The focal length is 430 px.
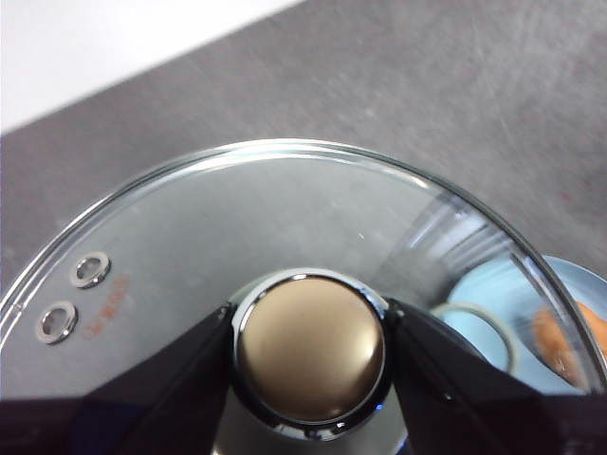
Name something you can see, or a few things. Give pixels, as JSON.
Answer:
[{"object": "glass lid", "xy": [237, 227]}, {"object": "plate", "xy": [493, 304]}]

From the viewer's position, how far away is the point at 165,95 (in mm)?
644

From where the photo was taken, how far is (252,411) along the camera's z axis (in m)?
0.105

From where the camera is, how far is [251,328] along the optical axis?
108mm

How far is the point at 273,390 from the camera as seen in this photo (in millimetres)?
102

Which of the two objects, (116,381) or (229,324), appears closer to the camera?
(116,381)

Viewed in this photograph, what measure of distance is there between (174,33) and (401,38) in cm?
35.7

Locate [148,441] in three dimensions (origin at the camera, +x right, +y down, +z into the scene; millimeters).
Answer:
(-27, 35, 72)

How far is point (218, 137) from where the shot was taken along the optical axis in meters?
0.593

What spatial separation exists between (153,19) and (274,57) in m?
0.183

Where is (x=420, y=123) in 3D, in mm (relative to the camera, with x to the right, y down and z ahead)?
(152, -144, 595)

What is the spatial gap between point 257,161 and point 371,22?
1.970 feet

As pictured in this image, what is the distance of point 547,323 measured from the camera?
40.4 cm

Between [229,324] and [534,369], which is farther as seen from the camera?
[534,369]

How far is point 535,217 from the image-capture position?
51.0 centimetres

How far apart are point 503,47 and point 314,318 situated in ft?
2.319

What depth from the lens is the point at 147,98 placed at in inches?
25.31

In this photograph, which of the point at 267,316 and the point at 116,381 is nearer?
the point at 116,381
